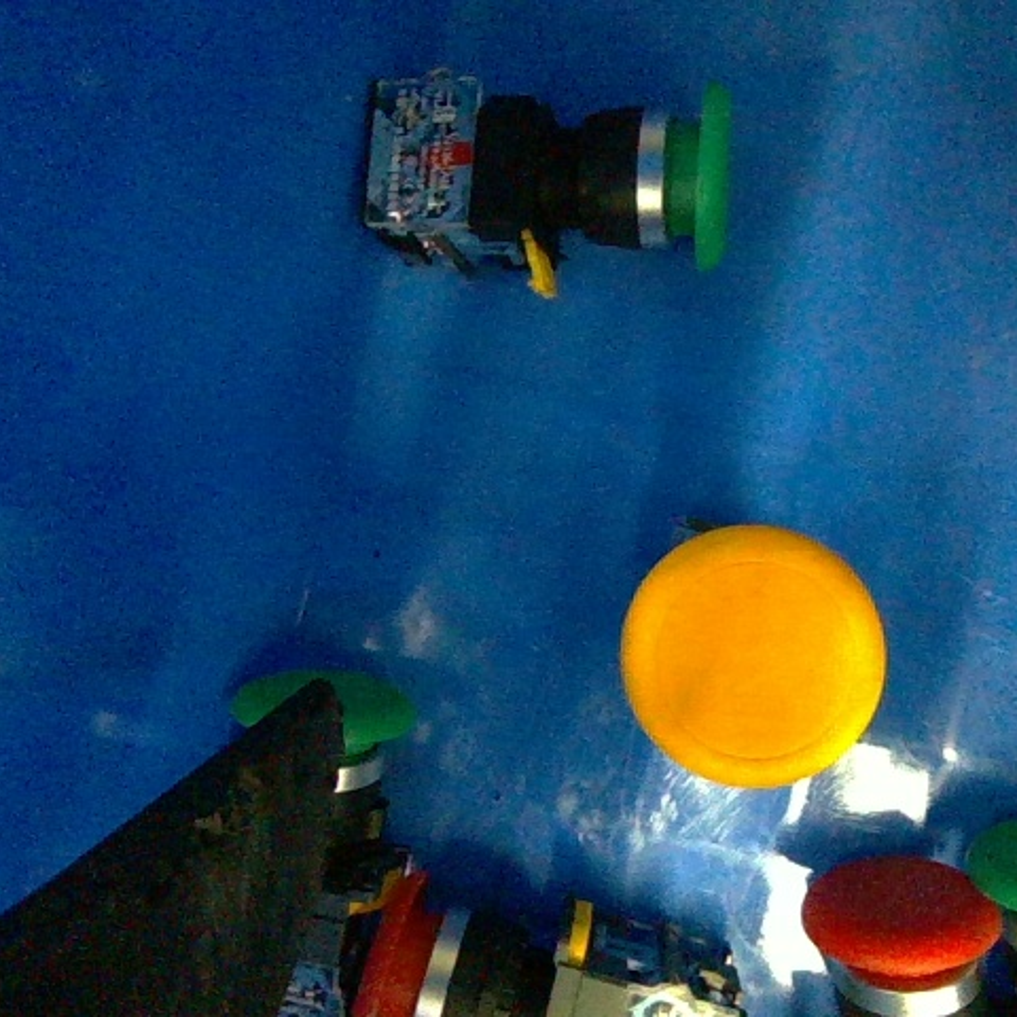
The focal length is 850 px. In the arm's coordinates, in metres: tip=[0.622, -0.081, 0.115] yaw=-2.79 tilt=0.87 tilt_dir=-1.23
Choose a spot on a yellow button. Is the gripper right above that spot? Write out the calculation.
Yellow button: pixel (751, 657)
Where the gripper would land: (659, 712)
Offset right in the picture: about 0.012 m
Offset up in the picture: about 0.007 m
Picture right, in the arm's axes = (cos(yaw), sin(yaw)) = (cos(-2.79), sin(-2.79)) = (-0.939, -0.344)
Picture up, in the arm's axes = (-sin(yaw), cos(yaw)) = (0.344, -0.939)
Move = offset right * picture right + offset up * picture up = 0.012 * (-0.939, -0.344) + 0.007 * (0.344, -0.939) = (-0.009, -0.011) m
New position = tip + move = (0.622, -0.081) + (-0.009, -0.011) = (0.613, -0.092) m
Distance to move = sqrt((-0.009)^2 + (-0.011)^2) = 0.014 m
Lined up (within 0.02 m)? 0.014 < 0.02, so yes
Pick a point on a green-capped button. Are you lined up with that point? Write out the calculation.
Green-capped button: pixel (560, 172)
Where the gripper would land: (659, 712)
Offset right in the picture: about -0.017 m
Offset up in the picture: about 0.103 m
Picture right, in the arm's axes = (cos(yaw), sin(yaw)) = (cos(-2.79), sin(-2.79)) = (-0.939, -0.344)
Picture up, in the arm's axes = (-sin(yaw), cos(yaw)) = (0.344, -0.939)
Move = offset right * picture right + offset up * picture up = -0.017 * (-0.939, -0.344) + 0.103 * (0.344, -0.939) = (0.051, -0.091) m
New position = tip + move = (0.622, -0.081) + (0.051, -0.091) = (0.673, -0.172) m
Distance to move = sqrt(0.051^2 + (-0.091)^2) = 0.104 m
Lined up (within 0.02 m)? 0.104 >= 0.02, so no
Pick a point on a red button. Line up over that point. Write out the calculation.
Red button: pixel (903, 916)
Where the gripper would land: (659, 712)
Offset right in the picture: about 0.052 m
Offset up in the picture: about -0.031 m
Picture right, in the arm's axes = (cos(yaw), sin(yaw)) = (cos(-2.79), sin(-2.79)) = (-0.939, -0.344)
Picture up, in the arm's axes = (-sin(yaw), cos(yaw)) = (0.344, -0.939)
Move = offset right * picture right + offset up * picture up = 0.052 * (-0.939, -0.344) + (-0.031) * (0.344, -0.939) = (-0.059, 0.011) m
New position = tip + move = (0.622, -0.081) + (-0.059, 0.011) = (0.563, -0.070) m
Distance to move = sqrt((-0.059)^2 + 0.011^2) = 0.060 m
Lined up before moving (within 0.02 m)? 0.060 >= 0.02, so no
